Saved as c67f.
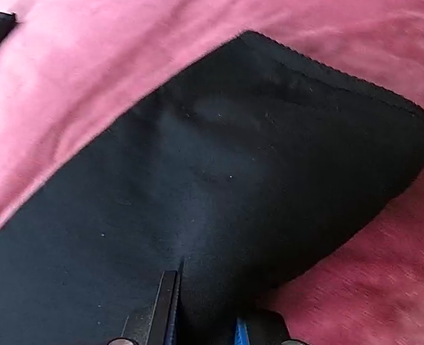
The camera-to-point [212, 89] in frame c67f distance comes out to 164 mm.
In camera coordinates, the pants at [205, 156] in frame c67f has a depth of 140 mm.
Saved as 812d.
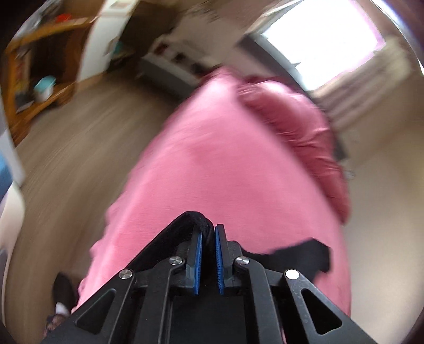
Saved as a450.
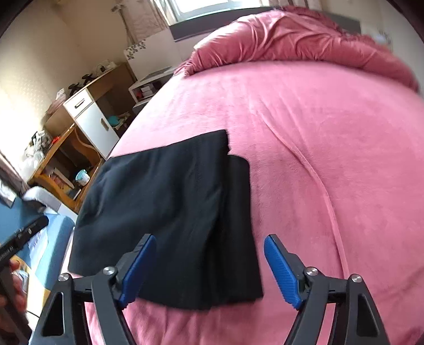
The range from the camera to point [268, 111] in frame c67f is 142 mm.
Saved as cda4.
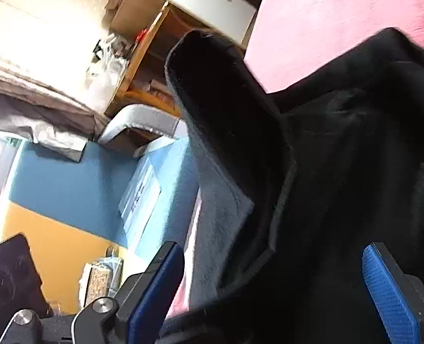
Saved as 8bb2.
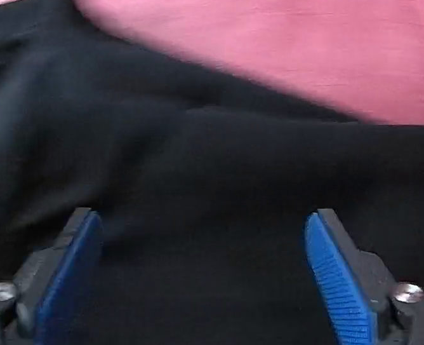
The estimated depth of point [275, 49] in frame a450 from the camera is 626 mm.
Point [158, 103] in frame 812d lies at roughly 1058 mm from the camera.
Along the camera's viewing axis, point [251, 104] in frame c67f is 149 mm out.
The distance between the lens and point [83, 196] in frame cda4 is 1165 mm.
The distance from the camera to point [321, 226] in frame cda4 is 166 mm.
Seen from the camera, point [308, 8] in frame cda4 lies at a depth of 316 mm.
